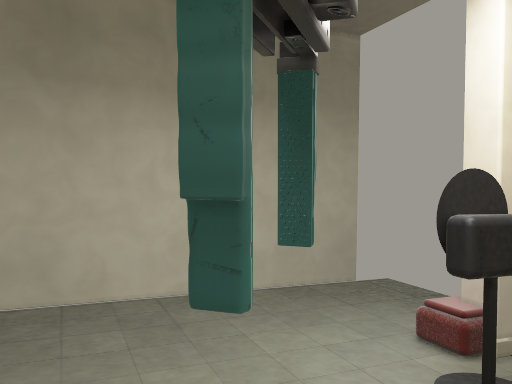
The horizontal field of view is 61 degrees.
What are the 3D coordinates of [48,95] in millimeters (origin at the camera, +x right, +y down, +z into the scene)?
(-1997, -929, 4206)

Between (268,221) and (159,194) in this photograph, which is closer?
(159,194)

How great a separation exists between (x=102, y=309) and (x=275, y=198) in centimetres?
224.3

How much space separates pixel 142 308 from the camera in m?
4.221

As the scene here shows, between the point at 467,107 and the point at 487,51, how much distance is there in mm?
421

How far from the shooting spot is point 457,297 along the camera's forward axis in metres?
3.546

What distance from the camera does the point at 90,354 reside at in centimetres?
305.1

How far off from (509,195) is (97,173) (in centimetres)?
365.2

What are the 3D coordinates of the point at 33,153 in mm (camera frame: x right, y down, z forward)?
(-2118, -367, 4161)

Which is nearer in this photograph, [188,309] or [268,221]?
[188,309]

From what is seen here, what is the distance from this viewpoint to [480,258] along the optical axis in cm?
233.0

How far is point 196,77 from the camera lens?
159 mm

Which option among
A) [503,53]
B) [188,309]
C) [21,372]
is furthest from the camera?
[188,309]

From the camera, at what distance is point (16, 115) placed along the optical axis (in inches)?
161.39

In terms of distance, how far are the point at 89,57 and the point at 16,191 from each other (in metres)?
1.480

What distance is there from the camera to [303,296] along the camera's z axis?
15.738 feet

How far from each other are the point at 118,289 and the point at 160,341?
4.452 feet

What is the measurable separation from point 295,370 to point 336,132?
339.1cm

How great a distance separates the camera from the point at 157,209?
464.1 cm

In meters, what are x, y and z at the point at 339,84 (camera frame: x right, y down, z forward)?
(1.059, -1.363, 5.541)

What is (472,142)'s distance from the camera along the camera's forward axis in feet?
10.970

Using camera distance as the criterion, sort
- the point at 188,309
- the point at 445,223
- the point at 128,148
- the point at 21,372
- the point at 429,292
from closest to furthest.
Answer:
1. the point at 445,223
2. the point at 21,372
3. the point at 188,309
4. the point at 128,148
5. the point at 429,292

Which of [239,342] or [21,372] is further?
[239,342]
